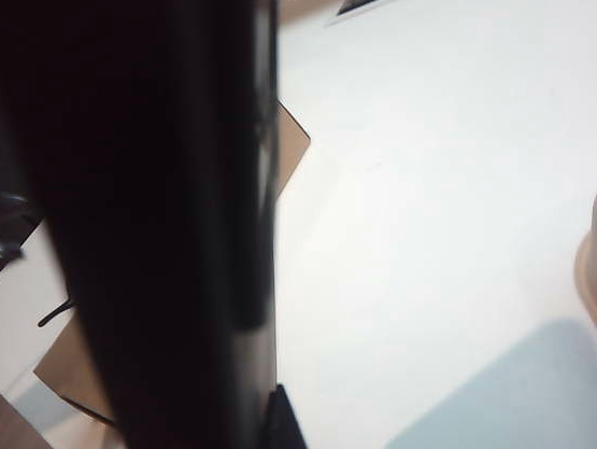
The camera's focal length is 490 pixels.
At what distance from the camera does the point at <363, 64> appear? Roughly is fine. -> Roughly 51 cm
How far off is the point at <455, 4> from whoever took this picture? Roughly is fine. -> Roughly 47 cm
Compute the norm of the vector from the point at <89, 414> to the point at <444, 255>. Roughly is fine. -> Roughly 27 cm
